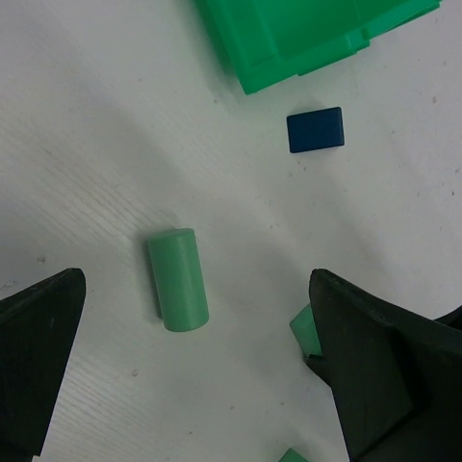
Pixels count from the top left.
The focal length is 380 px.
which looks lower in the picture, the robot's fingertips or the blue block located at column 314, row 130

the robot's fingertips

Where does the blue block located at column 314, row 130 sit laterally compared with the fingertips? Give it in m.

right by 0.087 m

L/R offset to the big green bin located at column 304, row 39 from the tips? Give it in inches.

right by 2.5 in

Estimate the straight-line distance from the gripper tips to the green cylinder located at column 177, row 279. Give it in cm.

7.2 cm

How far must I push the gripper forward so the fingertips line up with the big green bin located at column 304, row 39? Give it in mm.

153 mm

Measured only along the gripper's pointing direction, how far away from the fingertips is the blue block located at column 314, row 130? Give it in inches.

6.7 in

